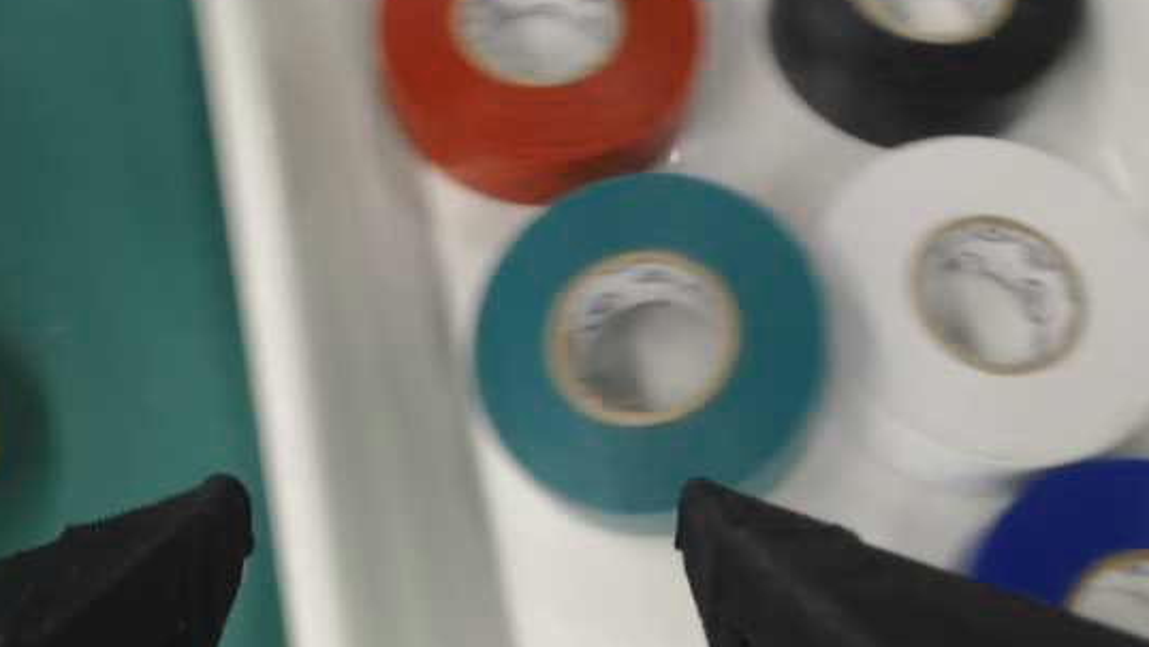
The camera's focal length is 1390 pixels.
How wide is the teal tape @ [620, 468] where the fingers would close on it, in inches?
3 in
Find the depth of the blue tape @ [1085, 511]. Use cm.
27 cm or so.
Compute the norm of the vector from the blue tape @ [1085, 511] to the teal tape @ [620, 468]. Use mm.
The distance is about 91 mm.
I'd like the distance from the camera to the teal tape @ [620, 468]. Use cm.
Maybe 27 cm.
